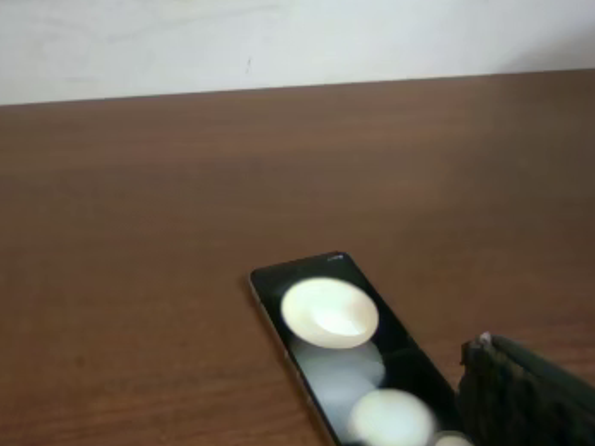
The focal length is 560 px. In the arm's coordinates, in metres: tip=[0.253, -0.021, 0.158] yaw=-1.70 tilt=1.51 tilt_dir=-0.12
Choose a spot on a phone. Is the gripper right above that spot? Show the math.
Phone: pixel (379, 393)
Spot straight below the gripper: below the picture
Gap right in the picture ≈ 0.079 m
Gap up in the picture ≈ 0.122 m
Picture right, in the arm's axes = (cos(yaw), sin(yaw)) = (cos(-1.70), sin(-1.70)) = (-0.129, -0.992)
Picture up, in the arm's axes = (-sin(yaw), cos(yaw)) = (0.992, -0.129)
Move = gap right · picture right + gap up · picture up = 0.079 · (-0.129, -0.992) + 0.122 · (0.992, -0.129) = (0.111, -0.094) m
Goal = tip + move = (0.253, -0.021) + (0.111, -0.094) = (0.364, -0.115) m
Length of the move = √(0.111² + (-0.094)²) = 0.145 m
Lined up (within 0.02 m)? 0.145 ≥ 0.02, so no
